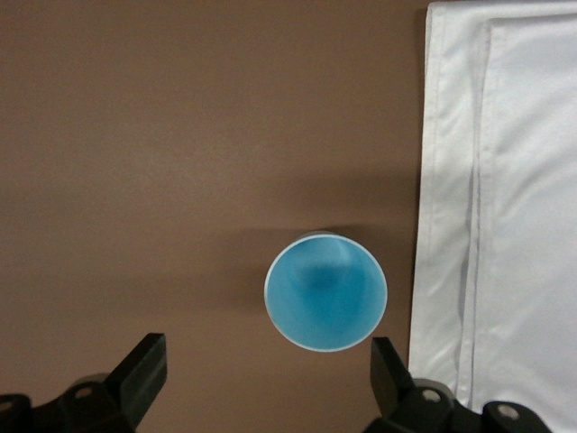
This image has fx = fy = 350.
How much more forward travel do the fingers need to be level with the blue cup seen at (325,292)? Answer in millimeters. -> about 135 mm
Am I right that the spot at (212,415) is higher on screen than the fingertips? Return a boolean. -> false
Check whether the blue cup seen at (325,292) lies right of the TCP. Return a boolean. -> true
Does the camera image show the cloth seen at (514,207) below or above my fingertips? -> above
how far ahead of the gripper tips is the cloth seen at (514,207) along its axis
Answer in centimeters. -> about 13 cm
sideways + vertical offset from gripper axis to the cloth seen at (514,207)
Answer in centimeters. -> right by 19 cm / up by 6 cm
